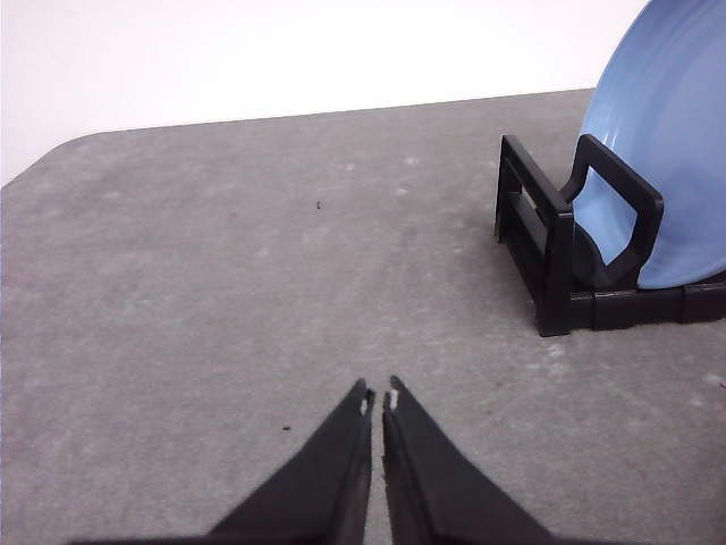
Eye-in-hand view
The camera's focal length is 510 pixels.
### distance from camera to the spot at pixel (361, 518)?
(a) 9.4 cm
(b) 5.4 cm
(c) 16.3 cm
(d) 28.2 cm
(a)

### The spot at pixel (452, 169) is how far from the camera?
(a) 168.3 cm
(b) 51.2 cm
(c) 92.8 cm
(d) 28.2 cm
(b)

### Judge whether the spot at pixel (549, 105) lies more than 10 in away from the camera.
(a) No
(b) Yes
(b)

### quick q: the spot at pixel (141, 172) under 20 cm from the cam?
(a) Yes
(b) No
(b)

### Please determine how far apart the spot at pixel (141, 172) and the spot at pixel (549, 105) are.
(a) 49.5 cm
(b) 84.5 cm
(a)

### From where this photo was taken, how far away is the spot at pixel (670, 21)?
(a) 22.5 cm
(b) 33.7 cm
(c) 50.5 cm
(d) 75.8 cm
(b)

